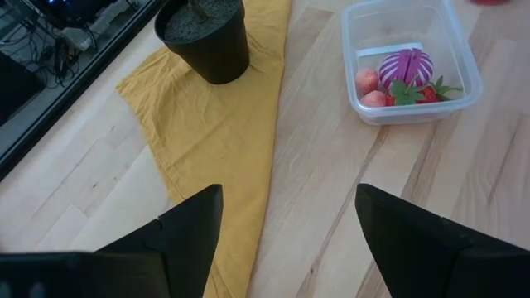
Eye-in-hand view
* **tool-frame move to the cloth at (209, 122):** left: 9.2 cm, then down: 3.5 cm, then forward: 26.8 cm
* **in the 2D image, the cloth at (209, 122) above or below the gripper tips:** above
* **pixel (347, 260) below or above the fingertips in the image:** below
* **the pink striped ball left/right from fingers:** right: 14.2 cm
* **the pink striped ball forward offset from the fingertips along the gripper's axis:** 21.0 cm
